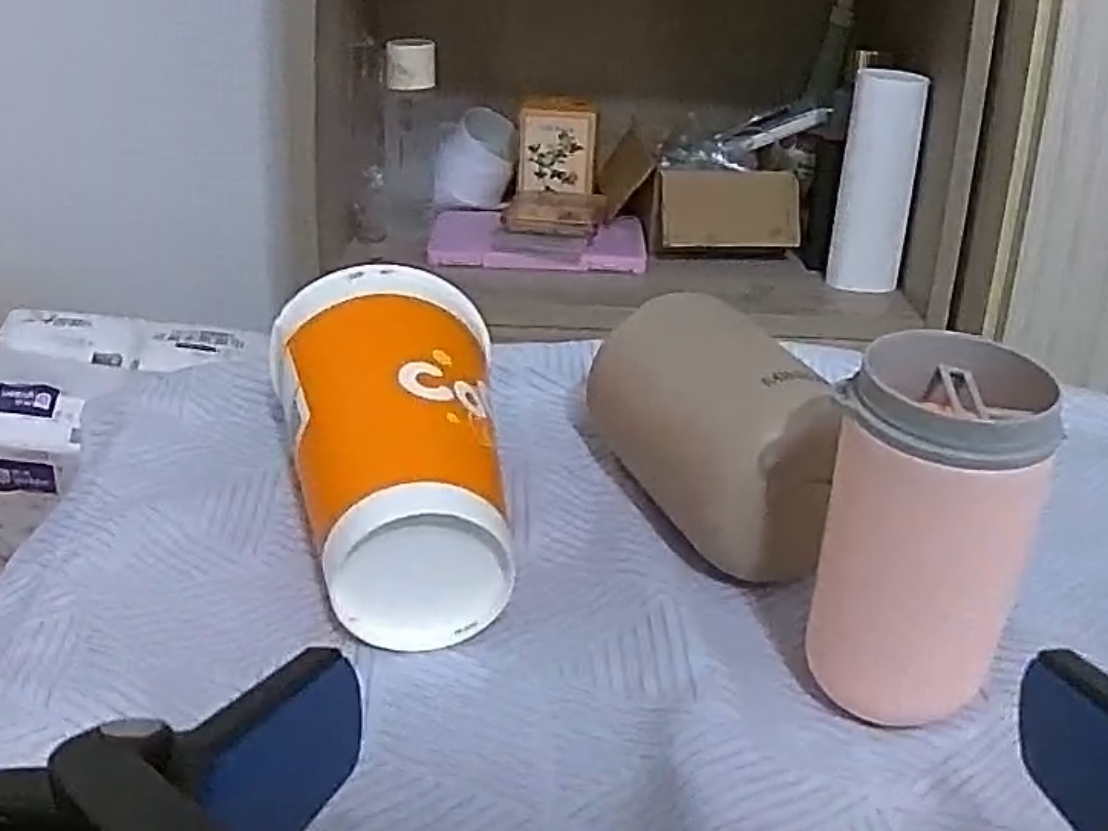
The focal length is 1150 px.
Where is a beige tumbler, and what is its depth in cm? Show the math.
Pixel: (720, 423)
Edges: (654, 500), (807, 367)
Size in the image = sqrt((807 - 654)**2 + (500 - 367)**2) = 203 px
Physical size ~ 7.2 cm
Depth = focal length * physical size / size in the image = 1150 * 7.2 / 203 = 40.8 cm
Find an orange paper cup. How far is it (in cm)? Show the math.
Pixel: (378, 354)
Edges: (297, 469), (496, 446)
Size in the image = sqrt((496 - 297)**2 + (469 - 446)**2) = 200 px
Physical size ~ 6.7 cm
Depth = focal length * physical size / size in the image = 1150 * 6.7 / 200 = 38.5 cm
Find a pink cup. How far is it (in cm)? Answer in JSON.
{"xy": [949, 443], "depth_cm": 29.3}
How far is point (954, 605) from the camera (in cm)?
31.6
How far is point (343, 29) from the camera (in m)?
0.810
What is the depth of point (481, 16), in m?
0.985
